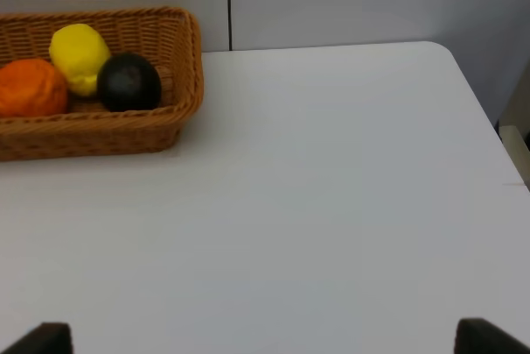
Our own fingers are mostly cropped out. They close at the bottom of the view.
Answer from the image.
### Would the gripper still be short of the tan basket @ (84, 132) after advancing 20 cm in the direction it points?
yes

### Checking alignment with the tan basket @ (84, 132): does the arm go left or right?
left

